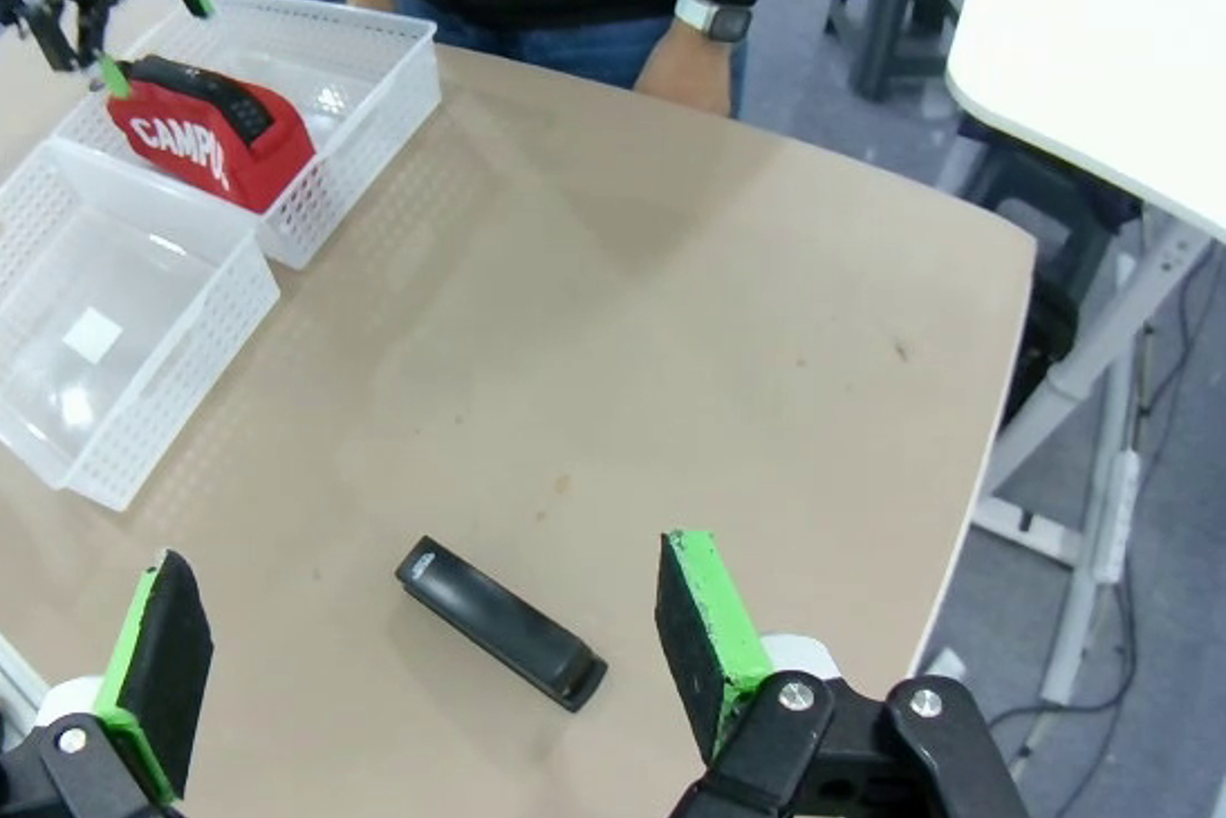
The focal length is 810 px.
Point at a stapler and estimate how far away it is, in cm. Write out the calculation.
Location: (498, 621)
Opposite edges: (409, 555), (596, 691)
Span in the image = sqrt((596 - 409)**2 + (691 - 555)**2) = 231 px
Real span ~ 11.9 cm
Distance from the camera = focal length * real span / span in the image = 810 * 11.9 / 231 = 41.7 cm
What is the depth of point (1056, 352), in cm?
116.5
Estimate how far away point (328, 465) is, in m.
0.492
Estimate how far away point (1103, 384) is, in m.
1.342
